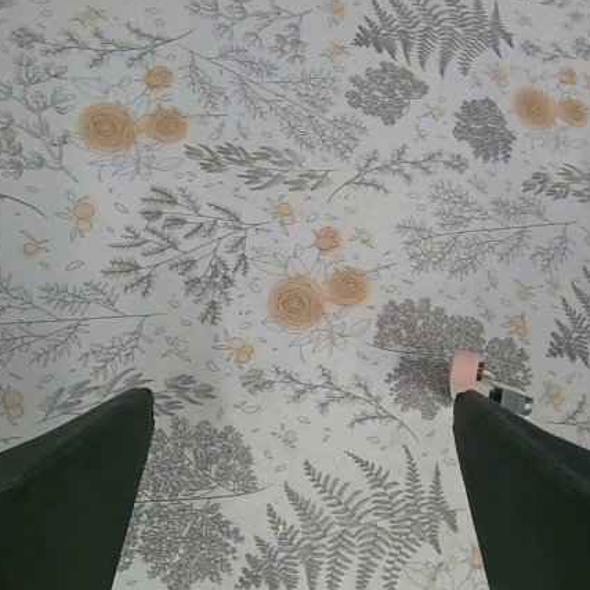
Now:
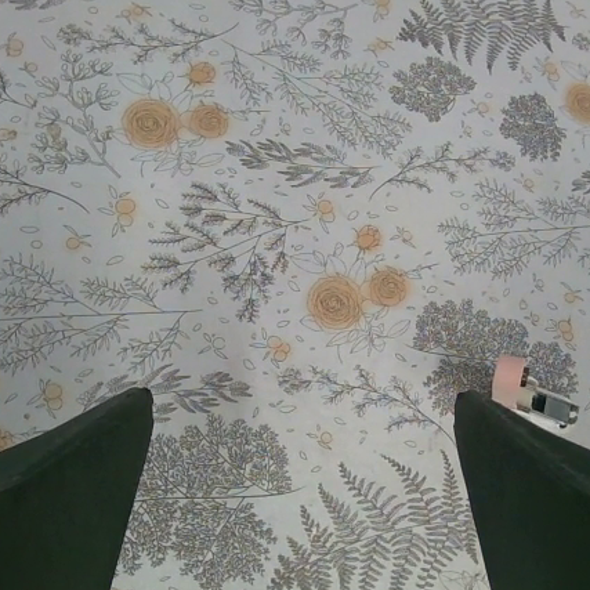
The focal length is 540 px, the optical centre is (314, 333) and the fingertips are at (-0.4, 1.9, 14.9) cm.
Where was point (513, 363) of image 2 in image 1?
[468, 358]
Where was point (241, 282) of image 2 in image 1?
[202, 285]
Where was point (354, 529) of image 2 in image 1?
[320, 526]
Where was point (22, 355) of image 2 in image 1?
out of view
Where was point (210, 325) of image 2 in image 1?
[173, 328]
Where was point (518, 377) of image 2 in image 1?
[474, 372]
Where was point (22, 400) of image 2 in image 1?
out of view
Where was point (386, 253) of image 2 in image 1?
[345, 254]
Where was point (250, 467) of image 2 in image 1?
[216, 468]
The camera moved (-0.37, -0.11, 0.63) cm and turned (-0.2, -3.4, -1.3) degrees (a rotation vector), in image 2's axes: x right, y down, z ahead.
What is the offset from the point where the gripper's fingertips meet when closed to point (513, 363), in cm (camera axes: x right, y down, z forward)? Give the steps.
In image 1: (468, 358)
Lens distortion: small
Corrected for the turn = (468, 358) rotated by (0.2, 3.4, 1.3) degrees = (503, 360)
Parallax in x = 503 - 513 = -10 px
Pixels from centre = 503 - 314 = 189 px
Depth = (focal length * move right - pixels from centre * move ahead) / parallax = (540 * (-0.37) - 189 * 0.63) / (-10) = (-199.8 - 119.07) / (-10) = -318.87 / (-10) = 31.9 cm
Right of the camera = (x - centre x) * depth / focal length = (513 - 314) * 31.9 / 540 = 11.8 cm
Down from the camera = (y - centre y) * depth / focal length = (363 - 333) * 31.9 / 540 = 1.8 cm
From the fingertips = (right, down, depth) - fingertips = (11.8, 1.8, 31.9) - (-0.4, 1.9, 14.9) = (12.2, -0.1, 17.0) cm
Between the fingers? no
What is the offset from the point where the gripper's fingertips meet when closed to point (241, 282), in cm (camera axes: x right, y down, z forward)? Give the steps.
In image 1: (202, 285)
Lens distortion: small
Corrected for the turn = (202, 285) rotated by (0.2, 3.4, 1.3) degrees = (236, 281)
Parallax in x = 236 - 241 = -5 px, too small to triangulate
Estimated depth ≈ 36.8 cm
Right of the camera = (x - centre x) * depth / focal length = (241 - 314) * 36.8 / 540 = -5.0 cm
Down from the camera = (y - centre y) * depth / focal length = (282 - 333) * 36.8 / 540 = -3.5 cm
From the fingertips = (right, down, depth) - fingertips = (-5.0, -3.5, 36.8) - (-0.4, 1.9, 14.9) = (-4.6, -5.4, 21.9) cm
Between the fingers? no
